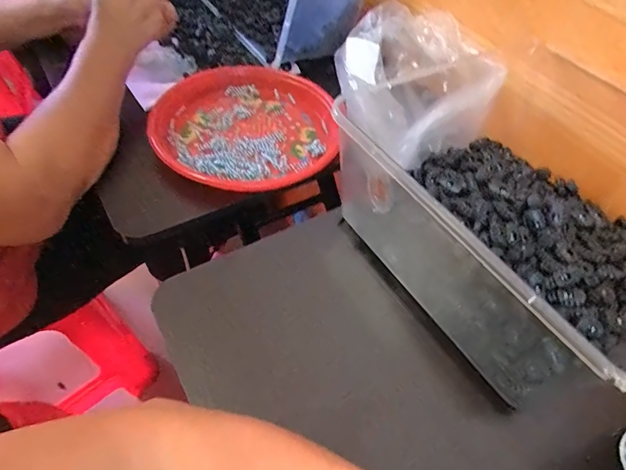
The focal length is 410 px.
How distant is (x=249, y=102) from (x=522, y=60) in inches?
14.44

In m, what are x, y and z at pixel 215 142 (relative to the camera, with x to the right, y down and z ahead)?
(-0.126, -0.119, 0.533)

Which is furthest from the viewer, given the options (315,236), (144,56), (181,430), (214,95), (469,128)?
(144,56)

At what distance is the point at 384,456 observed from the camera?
1.419ft

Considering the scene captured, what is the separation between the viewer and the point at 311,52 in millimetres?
668

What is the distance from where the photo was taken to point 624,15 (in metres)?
0.415

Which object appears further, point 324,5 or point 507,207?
point 324,5

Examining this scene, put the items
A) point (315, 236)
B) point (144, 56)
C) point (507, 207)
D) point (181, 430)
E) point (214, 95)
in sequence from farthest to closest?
point (144, 56) → point (214, 95) → point (315, 236) → point (507, 207) → point (181, 430)

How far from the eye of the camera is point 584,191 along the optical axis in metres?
0.493

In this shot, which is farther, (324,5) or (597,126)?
(324,5)

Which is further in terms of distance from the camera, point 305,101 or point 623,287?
point 305,101

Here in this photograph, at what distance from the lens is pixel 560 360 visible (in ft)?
1.097

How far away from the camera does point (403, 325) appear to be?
0.442m

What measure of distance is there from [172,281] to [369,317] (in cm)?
21.5

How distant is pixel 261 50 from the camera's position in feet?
2.348

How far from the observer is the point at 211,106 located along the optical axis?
61.2cm

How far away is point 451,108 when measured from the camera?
1.574ft

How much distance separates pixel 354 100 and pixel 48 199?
0.364 meters

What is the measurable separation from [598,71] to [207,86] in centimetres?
48.7

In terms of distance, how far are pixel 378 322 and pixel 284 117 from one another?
317mm

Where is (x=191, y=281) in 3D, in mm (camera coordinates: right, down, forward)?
(-126, 48, 428)

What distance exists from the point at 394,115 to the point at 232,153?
217 mm

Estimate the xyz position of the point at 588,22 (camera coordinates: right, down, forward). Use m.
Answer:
(0.292, -0.225, 0.438)
